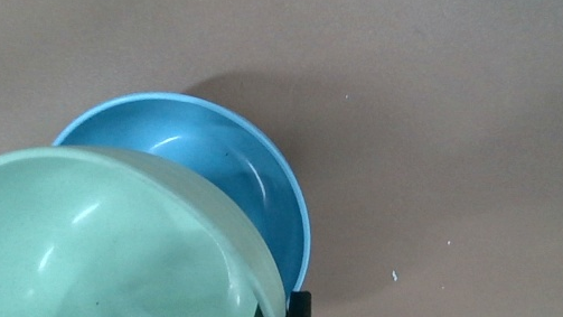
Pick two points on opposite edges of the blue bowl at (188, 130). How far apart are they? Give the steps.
Actual span ≈ 11.6 cm
Edge pixels: (105, 103), (309, 235)
Apparent span = √((309 - 105)² + (235 - 103)²) = 243 px
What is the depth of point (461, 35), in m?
0.225
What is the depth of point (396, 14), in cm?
22.6
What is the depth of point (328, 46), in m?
0.232
